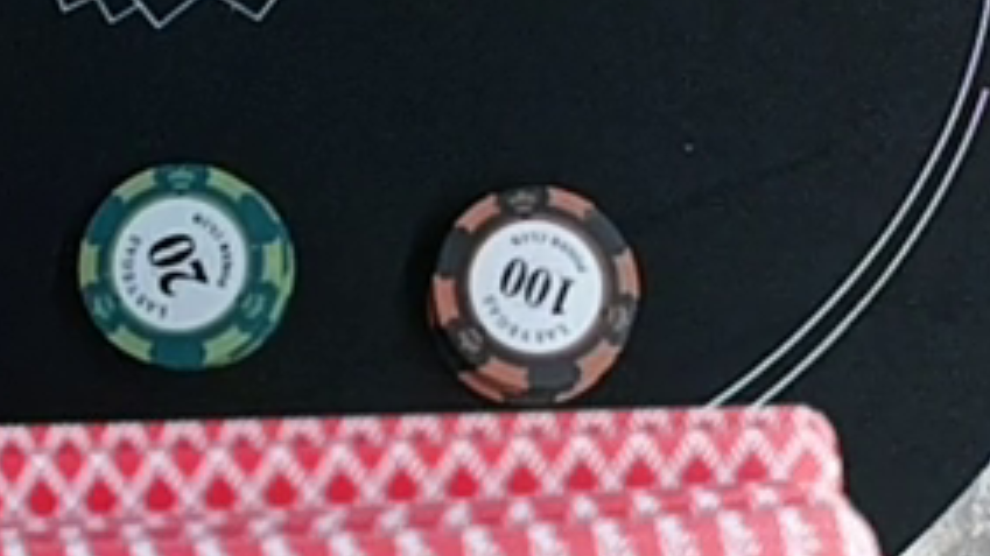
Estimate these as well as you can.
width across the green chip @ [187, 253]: 42 millimeters.
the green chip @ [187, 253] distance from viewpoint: 228 millimeters.
